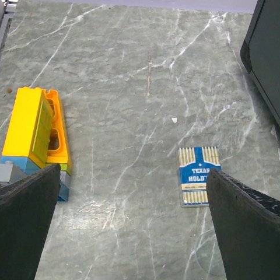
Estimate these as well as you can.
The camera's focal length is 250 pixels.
Query: how much do we shift the wrist sideways to center the fingers on the blue-white deck located at (x=198, y=184)
Result: 8.9 cm right.
Query: How far is it, along the gripper's heading, from the fingertips to the blue-white deck located at (x=198, y=184)?
Result: Around 10.9 cm.
